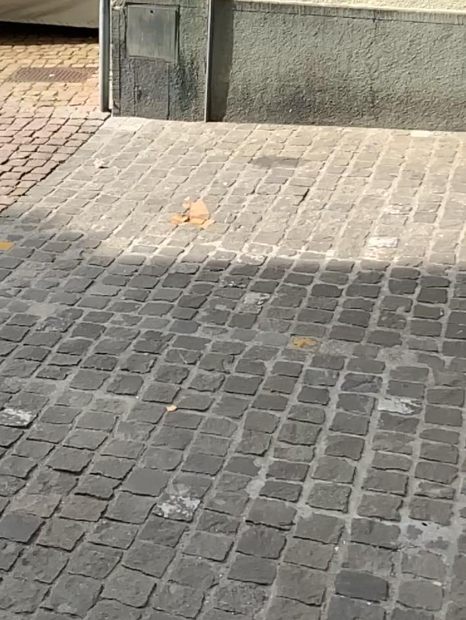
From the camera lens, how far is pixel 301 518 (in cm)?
259

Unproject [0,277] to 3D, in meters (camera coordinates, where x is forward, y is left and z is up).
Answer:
(3.97, 0.89, 0.12)

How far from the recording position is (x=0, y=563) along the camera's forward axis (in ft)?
7.84

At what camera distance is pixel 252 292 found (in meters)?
3.83

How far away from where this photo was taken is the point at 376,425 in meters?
3.00

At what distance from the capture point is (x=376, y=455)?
286 cm

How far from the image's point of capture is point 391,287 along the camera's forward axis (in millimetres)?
3862

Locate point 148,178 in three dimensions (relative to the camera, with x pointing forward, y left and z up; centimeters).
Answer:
(494, 40, 62)

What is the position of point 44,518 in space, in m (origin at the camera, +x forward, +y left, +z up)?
(2.56, 0.46, -0.51)

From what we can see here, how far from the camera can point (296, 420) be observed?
303 centimetres

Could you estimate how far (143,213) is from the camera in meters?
4.53

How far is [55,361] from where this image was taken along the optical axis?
132 inches
